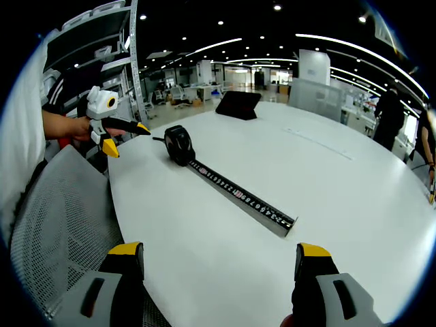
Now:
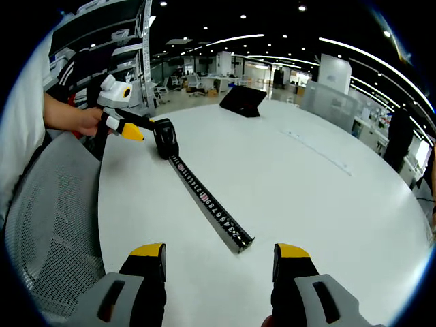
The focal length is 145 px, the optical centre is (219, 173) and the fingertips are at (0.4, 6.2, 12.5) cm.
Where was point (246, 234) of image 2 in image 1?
[288, 217]
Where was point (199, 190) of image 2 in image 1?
[230, 188]
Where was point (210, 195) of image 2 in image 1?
[243, 191]
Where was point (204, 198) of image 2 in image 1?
[238, 194]
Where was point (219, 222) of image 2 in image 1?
[261, 212]
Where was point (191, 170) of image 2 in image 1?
[216, 171]
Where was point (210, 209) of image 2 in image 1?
[248, 203]
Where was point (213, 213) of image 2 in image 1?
[252, 206]
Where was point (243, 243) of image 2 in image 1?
[287, 226]
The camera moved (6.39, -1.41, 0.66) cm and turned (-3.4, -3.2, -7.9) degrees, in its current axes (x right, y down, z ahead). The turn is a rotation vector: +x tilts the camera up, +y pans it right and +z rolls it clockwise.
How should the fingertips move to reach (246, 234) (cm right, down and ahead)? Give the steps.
Same point in image 1: (288, 217)
Lens distortion: too large to triangulate
Depth by eye ≈ 17.6 cm
Right of the camera ≈ 3.6 cm
Down from the camera ≈ 8.0 cm
Offset = (right, down, depth) - fingertips = (3.6, 8.0, 17.6) - (0.4, 6.2, 12.5) = (3.2, 1.8, 5.1) cm
Is that point where the fingertips would close? no
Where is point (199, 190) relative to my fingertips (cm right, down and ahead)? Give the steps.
Same point in image 1: (230, 188)
Lens distortion: small
With the camera's turn undone = (230, 188) rotated by (3.4, 3.2, 7.9) degrees = (237, 181)
Disparity in x = 237 - 199 = 38 px
Pixels from centre = 237 - 219 = 18 px
Depth = (focal length * move right - pixels from centre * move ahead) / disparity = (145 * 6.39 - 18 * 0.66) / 38 = (926.55 - 11.88) / 38 = 914.67 / 38 = 24.1 cm
Right of the camera = (x - centre x) * depth / focal length = (199 - 219) * 24.1 / 145 = -3.3 cm
Down from the camera = (y - centre y) * depth / focal length = (190 - 173) * 24.1 / 145 = 2.8 cm
Offset = (right, down, depth) - fingertips = (-3.3, 2.8, 24.1) - (0.4, 6.2, 12.5) = (-3.7, -3.4, 11.6) cm
Is that point where the fingertips would close? no
